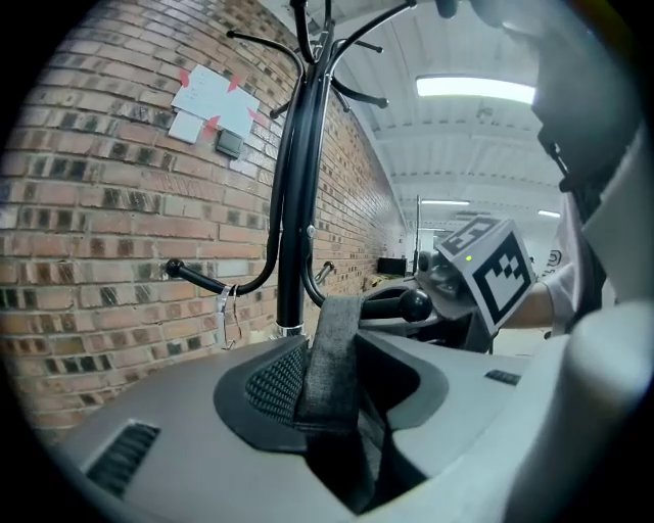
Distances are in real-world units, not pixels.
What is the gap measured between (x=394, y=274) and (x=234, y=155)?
84.87 inches

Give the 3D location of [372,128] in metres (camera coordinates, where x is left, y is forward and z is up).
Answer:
(-0.625, 1.751, 1.889)

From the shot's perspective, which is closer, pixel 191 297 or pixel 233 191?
pixel 191 297

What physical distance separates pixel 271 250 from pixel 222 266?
407 mm

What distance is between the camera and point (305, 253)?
6.20 inches

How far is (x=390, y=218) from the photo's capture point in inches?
112.79

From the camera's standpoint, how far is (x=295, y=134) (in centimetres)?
15.1

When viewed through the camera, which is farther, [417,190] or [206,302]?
[417,190]

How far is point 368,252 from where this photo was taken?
174.9cm

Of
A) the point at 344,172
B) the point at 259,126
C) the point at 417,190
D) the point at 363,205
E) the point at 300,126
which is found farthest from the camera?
the point at 417,190

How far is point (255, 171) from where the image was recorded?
0.50m

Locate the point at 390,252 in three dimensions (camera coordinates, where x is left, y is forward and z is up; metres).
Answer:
(-1.310, 3.106, 0.161)

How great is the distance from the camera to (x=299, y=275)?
0.16 meters

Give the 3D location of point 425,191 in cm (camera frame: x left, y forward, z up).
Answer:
(-228.5, 310.5, 162.9)

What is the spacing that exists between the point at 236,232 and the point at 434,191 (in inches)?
159.22

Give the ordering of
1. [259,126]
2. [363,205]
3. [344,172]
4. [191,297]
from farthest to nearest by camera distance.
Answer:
[363,205] > [344,172] > [259,126] > [191,297]

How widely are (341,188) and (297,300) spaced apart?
42.87 inches

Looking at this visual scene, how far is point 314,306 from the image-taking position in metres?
0.91

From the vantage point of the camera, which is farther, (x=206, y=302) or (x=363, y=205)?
(x=363, y=205)

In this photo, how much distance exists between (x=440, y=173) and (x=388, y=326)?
3.72m

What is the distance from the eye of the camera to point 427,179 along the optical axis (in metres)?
2.70

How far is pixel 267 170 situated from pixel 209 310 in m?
0.56

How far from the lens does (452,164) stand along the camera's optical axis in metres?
2.11
